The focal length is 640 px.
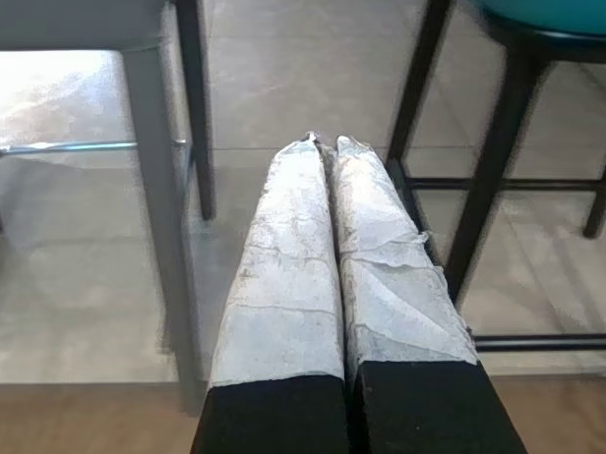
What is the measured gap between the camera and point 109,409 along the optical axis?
0.91 metres

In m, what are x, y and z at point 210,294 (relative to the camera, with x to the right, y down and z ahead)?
(-0.159, 0.114, 1.091)

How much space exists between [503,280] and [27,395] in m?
0.80

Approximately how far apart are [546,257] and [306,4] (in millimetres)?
1303

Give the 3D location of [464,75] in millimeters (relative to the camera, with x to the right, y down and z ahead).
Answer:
(441, -417, 1751)

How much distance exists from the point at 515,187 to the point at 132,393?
0.76m

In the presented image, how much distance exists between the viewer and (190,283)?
760mm

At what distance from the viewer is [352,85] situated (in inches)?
66.35

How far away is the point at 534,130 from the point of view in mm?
1536

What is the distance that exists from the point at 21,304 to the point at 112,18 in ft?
2.20

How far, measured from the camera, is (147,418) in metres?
0.90

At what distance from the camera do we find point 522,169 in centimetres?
141.4

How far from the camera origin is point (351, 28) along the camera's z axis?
6.463ft

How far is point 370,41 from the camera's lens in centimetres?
189.5

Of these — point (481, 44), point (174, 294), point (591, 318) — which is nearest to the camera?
point (174, 294)

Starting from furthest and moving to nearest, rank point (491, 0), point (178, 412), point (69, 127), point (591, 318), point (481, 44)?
point (481, 44)
point (69, 127)
point (591, 318)
point (178, 412)
point (491, 0)

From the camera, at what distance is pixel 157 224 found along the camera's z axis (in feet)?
2.26

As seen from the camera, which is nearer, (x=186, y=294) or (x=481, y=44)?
(x=186, y=294)

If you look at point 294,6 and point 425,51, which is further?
point 294,6

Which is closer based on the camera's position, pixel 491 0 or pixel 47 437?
pixel 491 0

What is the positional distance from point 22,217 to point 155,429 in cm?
56.5

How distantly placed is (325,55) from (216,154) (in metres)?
0.58

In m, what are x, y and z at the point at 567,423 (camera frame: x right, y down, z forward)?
(0.370, 0.275, 0.930)
